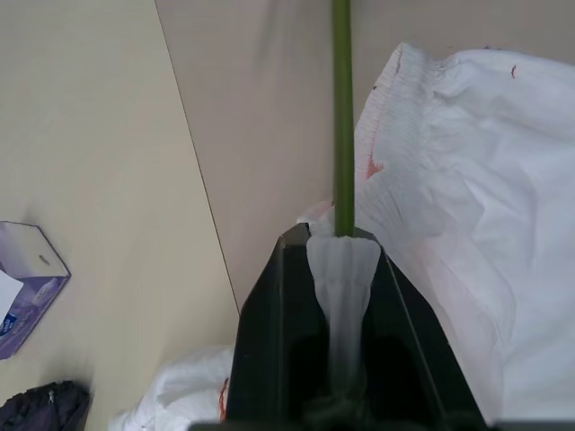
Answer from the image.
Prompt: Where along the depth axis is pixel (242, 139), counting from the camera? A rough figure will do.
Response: Around 32 centimeters.

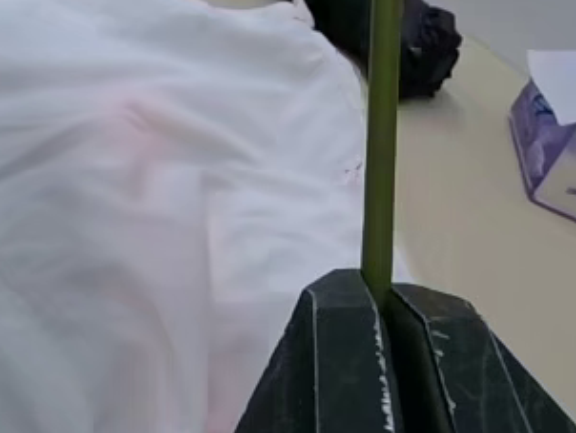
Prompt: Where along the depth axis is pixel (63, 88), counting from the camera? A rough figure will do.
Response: Around 35 centimeters.

